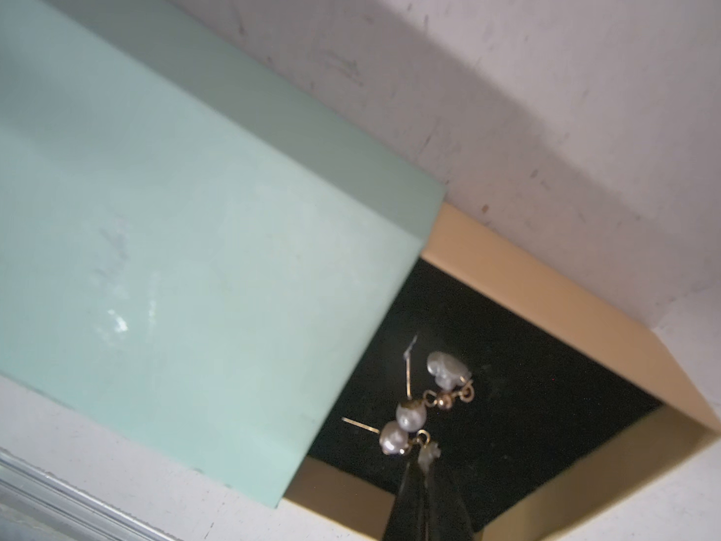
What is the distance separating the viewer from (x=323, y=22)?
0.239ft

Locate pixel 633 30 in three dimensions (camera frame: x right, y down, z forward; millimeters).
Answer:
(51, -42, 59)

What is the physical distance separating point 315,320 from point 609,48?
0.250ft

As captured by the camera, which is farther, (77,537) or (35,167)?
(77,537)

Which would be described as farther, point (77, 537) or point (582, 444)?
point (77, 537)

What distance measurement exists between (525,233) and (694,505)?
11.4 centimetres

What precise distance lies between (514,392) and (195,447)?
94 millimetres

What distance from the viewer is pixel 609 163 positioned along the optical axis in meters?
0.068

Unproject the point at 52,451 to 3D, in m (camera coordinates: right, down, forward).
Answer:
(-0.168, 0.093, 0.196)

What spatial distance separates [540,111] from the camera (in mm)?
68

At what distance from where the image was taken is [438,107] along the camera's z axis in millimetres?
73

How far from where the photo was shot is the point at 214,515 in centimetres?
18.3

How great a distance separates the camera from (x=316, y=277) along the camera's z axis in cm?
6.5

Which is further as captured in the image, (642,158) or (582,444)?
(582,444)

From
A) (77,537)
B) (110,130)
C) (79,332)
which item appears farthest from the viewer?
(77,537)

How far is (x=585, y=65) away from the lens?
6.3 centimetres

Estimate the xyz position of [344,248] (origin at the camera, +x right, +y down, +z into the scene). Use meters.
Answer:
(-0.003, -0.004, 0.062)

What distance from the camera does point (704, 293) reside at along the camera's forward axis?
7.3 cm

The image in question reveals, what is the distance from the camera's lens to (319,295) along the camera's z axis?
6.6 centimetres

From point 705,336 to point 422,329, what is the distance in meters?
0.074

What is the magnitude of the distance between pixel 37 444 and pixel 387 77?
0.834 feet

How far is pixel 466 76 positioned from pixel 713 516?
158 millimetres

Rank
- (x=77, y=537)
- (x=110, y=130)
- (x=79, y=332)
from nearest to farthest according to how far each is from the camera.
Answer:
(x=110, y=130) < (x=79, y=332) < (x=77, y=537)
